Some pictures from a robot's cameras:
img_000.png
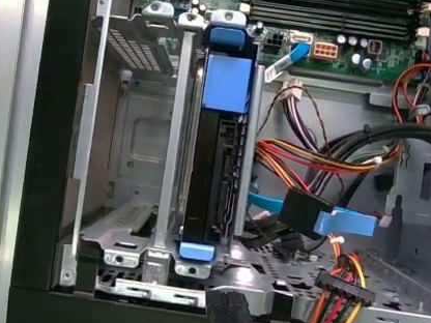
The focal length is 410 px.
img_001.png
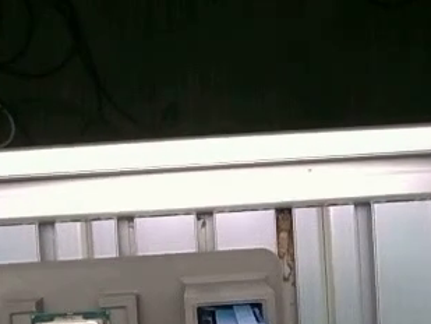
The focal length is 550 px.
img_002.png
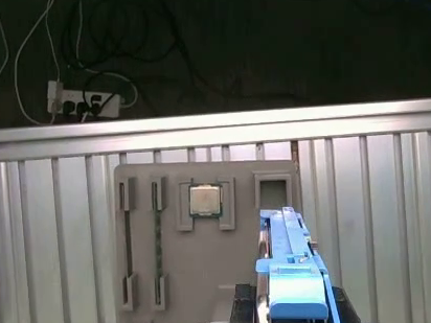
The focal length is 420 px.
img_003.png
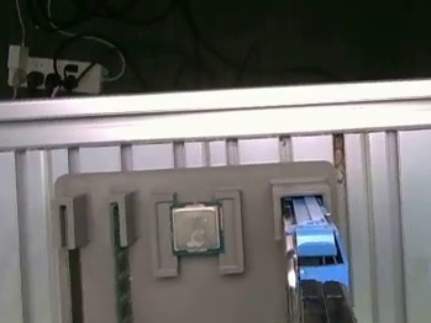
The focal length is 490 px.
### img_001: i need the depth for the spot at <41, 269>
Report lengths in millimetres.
265

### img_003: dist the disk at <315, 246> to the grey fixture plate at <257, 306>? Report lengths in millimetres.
174

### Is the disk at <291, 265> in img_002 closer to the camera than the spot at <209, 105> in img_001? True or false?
True

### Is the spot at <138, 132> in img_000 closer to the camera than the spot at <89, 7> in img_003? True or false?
True

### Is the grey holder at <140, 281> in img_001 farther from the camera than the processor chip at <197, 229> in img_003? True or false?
False

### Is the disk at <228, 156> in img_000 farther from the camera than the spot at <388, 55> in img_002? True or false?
False

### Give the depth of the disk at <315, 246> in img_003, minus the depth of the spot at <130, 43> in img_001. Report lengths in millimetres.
-922

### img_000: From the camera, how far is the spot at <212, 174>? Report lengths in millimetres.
205

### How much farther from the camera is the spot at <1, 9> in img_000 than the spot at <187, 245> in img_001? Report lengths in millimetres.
77

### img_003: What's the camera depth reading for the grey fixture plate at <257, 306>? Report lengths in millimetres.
363

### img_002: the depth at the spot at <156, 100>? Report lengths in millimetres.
1331

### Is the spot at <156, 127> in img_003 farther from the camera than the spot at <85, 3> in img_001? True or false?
False

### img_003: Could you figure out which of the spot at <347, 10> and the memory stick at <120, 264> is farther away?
spot at <347, 10>

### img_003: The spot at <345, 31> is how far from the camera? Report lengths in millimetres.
1141

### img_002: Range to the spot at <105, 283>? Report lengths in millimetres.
504

